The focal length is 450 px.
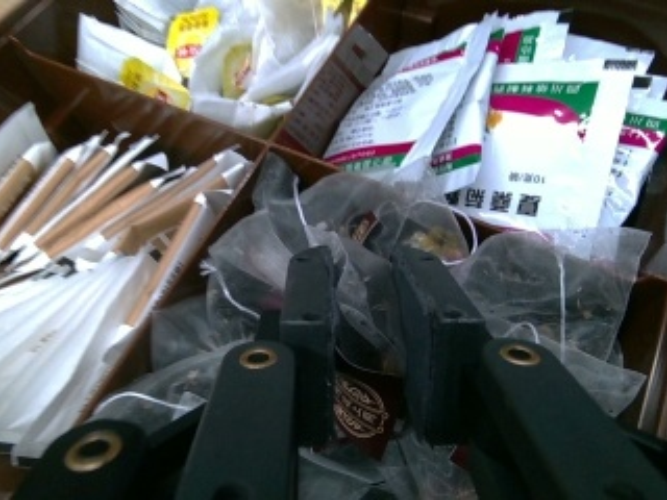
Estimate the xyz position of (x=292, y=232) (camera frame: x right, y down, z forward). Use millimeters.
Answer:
(-10, -4, 114)

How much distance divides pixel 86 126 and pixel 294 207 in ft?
0.427

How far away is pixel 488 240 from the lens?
4.95 inches

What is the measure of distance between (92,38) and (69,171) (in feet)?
0.204

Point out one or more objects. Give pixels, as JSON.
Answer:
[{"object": "clear tea bag", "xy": [372, 401]}]

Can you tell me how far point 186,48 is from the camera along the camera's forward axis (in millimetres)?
191

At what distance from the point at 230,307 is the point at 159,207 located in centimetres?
4.3

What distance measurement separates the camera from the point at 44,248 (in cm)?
15.8

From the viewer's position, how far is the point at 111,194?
167mm

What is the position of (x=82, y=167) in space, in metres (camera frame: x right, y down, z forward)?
(-0.100, -0.033, 0.177)

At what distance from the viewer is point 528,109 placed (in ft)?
0.541

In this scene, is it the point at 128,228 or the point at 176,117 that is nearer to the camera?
the point at 128,228

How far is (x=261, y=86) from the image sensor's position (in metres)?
0.177

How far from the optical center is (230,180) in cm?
14.8

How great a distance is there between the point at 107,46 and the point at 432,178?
15.3 cm

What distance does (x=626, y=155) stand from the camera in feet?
0.530

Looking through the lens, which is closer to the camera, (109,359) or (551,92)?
(109,359)

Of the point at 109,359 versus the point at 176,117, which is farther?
the point at 176,117
